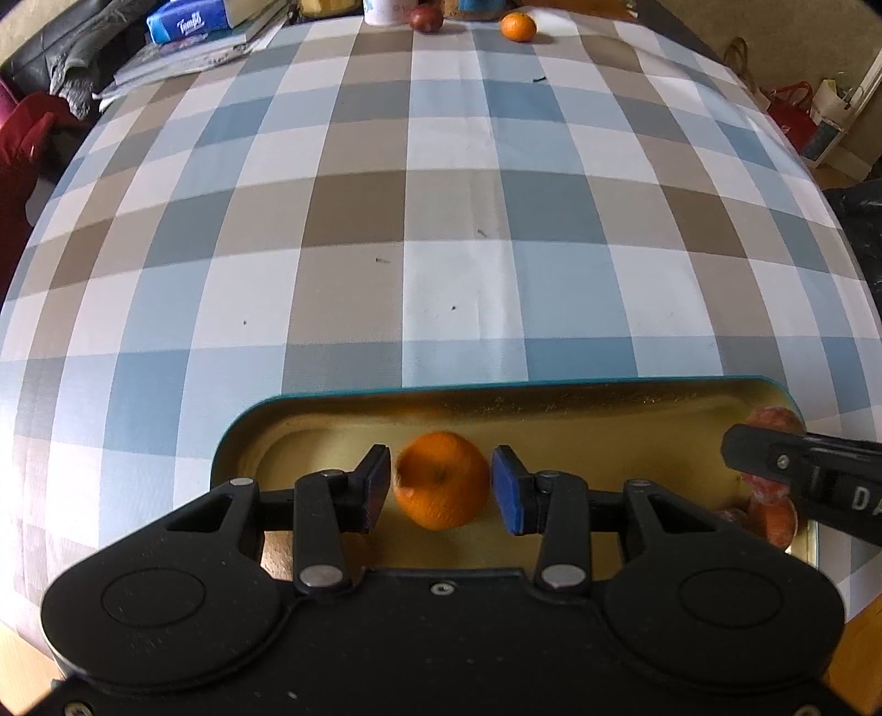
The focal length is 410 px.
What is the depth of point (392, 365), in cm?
20.8
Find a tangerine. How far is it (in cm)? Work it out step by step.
Position in the image: (441, 479)
Endpoints: (442, 430), (442, 530)
Apparent size = 530 - 430 = 100 px
Actual size ≈ 4.2 cm
Distance = focal length · actual size / apparent size = 410 · 4.2 / 100 = 17.2 cm
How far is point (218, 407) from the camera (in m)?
0.197
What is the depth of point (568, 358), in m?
0.212
